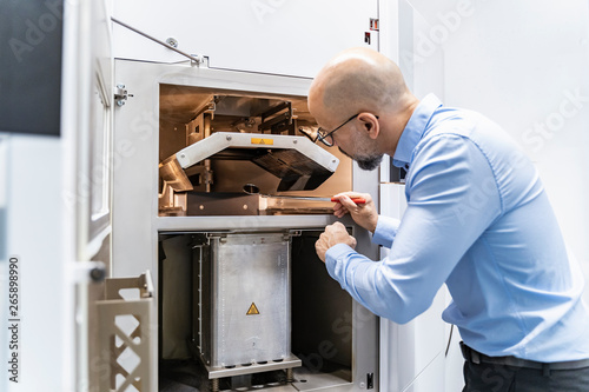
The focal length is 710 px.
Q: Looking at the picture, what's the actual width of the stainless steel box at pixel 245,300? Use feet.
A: About 0.7 feet, judging by the image.
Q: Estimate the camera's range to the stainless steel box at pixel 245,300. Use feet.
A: 5.7 feet or so.
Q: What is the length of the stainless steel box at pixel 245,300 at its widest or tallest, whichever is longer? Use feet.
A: It measures roughly 1.1 feet.
